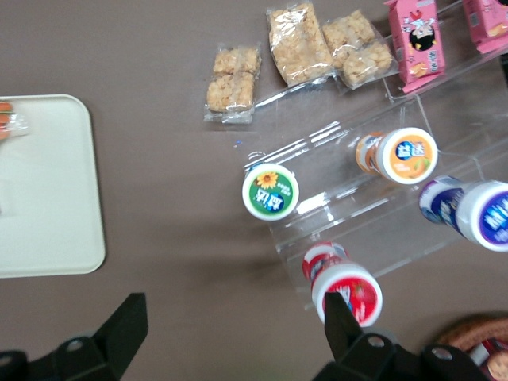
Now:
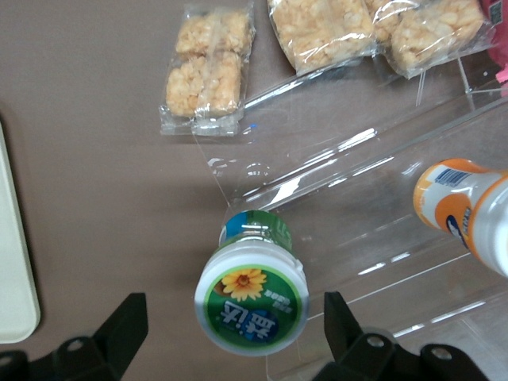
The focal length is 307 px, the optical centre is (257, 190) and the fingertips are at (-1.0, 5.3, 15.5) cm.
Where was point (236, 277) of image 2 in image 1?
[263, 176]
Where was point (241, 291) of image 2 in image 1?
[266, 183]
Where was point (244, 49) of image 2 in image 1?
[255, 71]
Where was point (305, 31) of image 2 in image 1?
[293, 61]
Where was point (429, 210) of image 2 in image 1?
[362, 159]
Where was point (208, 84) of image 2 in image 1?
[234, 91]
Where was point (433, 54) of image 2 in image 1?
[366, 76]
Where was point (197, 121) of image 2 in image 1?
[227, 114]
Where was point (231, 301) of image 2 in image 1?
[261, 189]
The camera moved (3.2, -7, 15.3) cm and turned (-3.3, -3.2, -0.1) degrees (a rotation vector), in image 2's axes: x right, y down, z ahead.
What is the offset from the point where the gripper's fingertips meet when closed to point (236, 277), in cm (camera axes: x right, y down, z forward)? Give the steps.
Same point in image 1: (263, 176)
Lens distortion: small
Corrected for the turn = (263, 176) rotated by (3.3, 3.2, 0.1) degrees = (280, 158)
Disparity in y = 158 − 277 = -119 px
Pixels from centre = 158 − 190 = -32 px
Depth = (focal length × move down − pixels from centre × move ahead) ÷ disparity = (307 × (-7) − (-32) × 15.3) ÷ (-119) = (-2149 − (-489.6)) ÷ (-119) = -1659.4 ÷ (-119) = 13.9 cm
Right of the camera = (x − centre x) × depth ÷ focal length = (236 − 257) × 13.9 ÷ 307 = -1.0 cm
Down from the camera = (y − centre y) × depth ÷ focal length = (277 − 190) × 13.9 ÷ 307 = 3.9 cm
From the fingertips = (right, down, depth) − fingertips = (-1.0, 3.9, 13.9) − (-1.0, 5.3, 15.5) = (0.0, -1.4, -1.6) cm
Between the fingers? maybe
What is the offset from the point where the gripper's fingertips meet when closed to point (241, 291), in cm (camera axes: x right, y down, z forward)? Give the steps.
Same point in image 1: (266, 183)
Lens distortion: small
Corrected for the turn = (266, 183) rotated by (3.3, 3.2, 0.1) degrees = (283, 165)
Disparity in y = 165 − 291 = -126 px
Pixels from centre = 165 − 190 = -25 px
Depth = (focal length × move down − pixels from centre × move ahead) ÷ disparity = (307 × (-7) − (-25) × 15.3) ÷ (-126) = (-2149 − (-382.5)) ÷ (-126) = -1766.5 ÷ (-126) = 14.0 cm
Right of the camera = (x − centre x) × depth ÷ focal length = (241 − 257) × 14.0 ÷ 307 = -0.7 cm
Down from the camera = (y − centre y) × depth ÷ focal length = (291 − 190) × 14.0 ÷ 307 = 4.6 cm
From the fingertips = (right, down, depth) − fingertips = (-0.7, 4.6, 14.0) − (-1.0, 5.3, 15.5) = (0.3, -0.7, -1.5) cm
Between the fingers? yes
